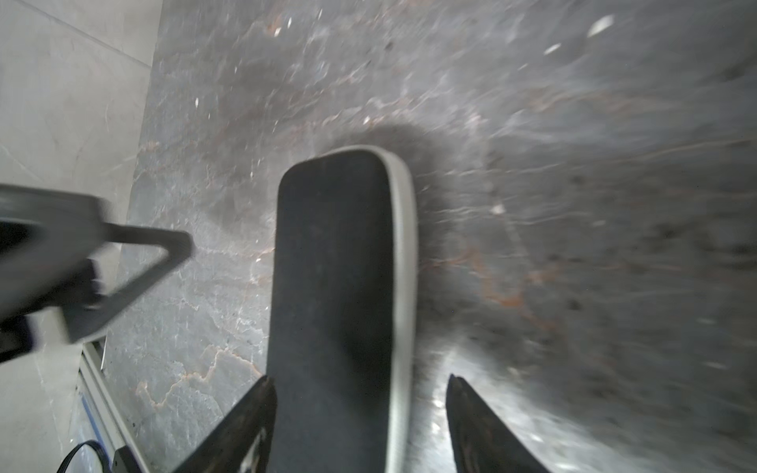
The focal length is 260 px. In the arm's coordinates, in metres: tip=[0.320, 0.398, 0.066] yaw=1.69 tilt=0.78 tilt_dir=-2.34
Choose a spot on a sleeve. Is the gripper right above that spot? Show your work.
Sleeve: at (333, 287)
Spot straight below the gripper: (390, 371)
Gap right in the picture ≈ -0.029 m
Gap up in the picture ≈ 0.032 m
Picture right, in the arm's axes = (cos(yaw), sin(yaw)) = (cos(1.69), sin(1.69)) = (-0.119, 0.993)
Picture up, in the arm's axes = (-sin(yaw), cos(yaw)) = (-0.993, -0.119)
Move = gap right × picture right + gap up × picture up = -0.029 × (-0.119, 0.993) + 0.032 × (-0.993, -0.119) = (-0.028, -0.033) m
Goal = tip + move = (0.320, 0.398) + (-0.028, -0.033) = (0.292, 0.365) m
Distance to move = √((-0.028)² + (-0.033)²) = 0.043 m
Lined up (within 0.02 m)? 0.043 ≥ 0.02, so no
